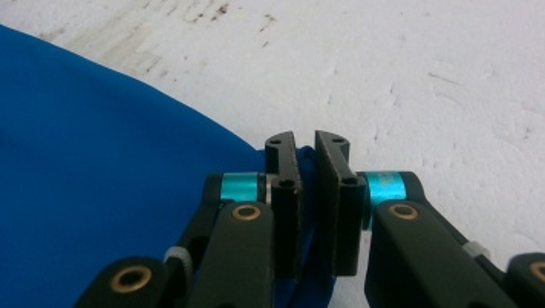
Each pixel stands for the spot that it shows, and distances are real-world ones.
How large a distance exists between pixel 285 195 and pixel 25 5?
270 millimetres

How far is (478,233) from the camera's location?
114mm

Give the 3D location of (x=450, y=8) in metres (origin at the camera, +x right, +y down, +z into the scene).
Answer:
(0.093, -0.075, 0.174)

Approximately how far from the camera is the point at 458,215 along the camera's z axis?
118 mm

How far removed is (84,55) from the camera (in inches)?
7.81

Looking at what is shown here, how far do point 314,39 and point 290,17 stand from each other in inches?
0.94

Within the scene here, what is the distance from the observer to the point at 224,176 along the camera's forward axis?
91 mm

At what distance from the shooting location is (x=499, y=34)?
0.524 ft

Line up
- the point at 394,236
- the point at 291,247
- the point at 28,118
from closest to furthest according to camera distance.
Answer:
the point at 394,236 < the point at 291,247 < the point at 28,118

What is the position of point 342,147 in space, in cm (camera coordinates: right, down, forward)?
(2.1, -0.2, 10.2)

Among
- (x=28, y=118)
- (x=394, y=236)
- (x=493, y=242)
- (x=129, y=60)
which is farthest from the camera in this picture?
(x=129, y=60)

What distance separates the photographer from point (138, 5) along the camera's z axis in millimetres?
219

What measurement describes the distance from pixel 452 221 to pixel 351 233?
0.179 feet

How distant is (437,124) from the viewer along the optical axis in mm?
139

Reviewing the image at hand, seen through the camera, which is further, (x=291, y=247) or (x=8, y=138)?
(x=8, y=138)

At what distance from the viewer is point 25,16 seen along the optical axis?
0.768 feet

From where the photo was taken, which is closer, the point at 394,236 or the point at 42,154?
the point at 394,236

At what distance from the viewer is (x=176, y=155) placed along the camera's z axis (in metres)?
0.138

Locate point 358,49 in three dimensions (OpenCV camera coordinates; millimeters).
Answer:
(43, -52, 168)

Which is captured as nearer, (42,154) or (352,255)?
(352,255)

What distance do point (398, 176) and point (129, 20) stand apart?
19.7cm

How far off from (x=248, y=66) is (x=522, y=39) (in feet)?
0.428

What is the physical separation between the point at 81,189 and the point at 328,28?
0.142 meters
